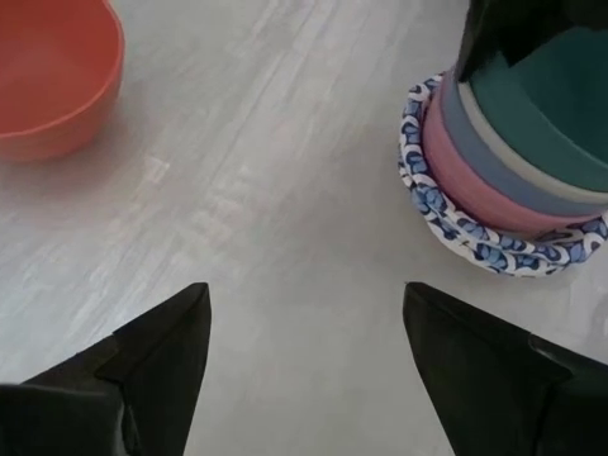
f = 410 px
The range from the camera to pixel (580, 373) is 6.4 centimetres.
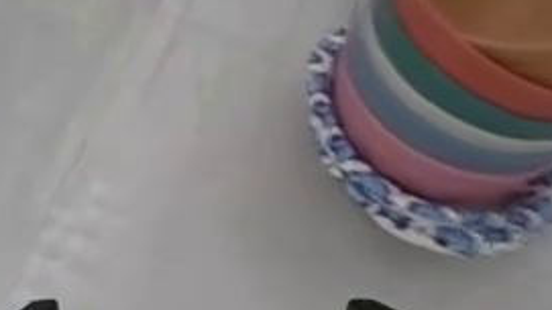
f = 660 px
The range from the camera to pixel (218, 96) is 46.6 centimetres.
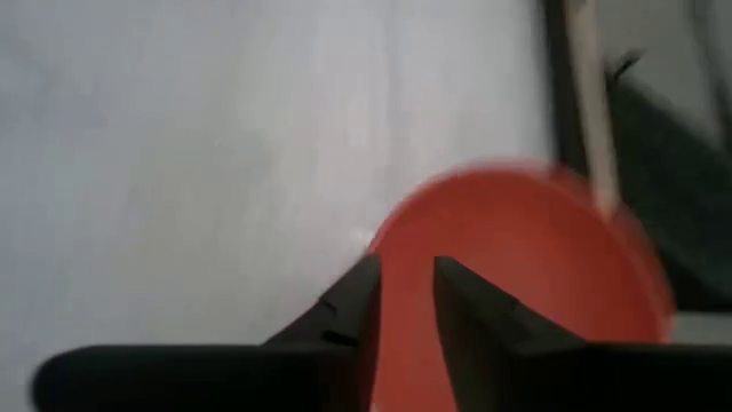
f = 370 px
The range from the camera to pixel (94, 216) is 23.1 centimetres.
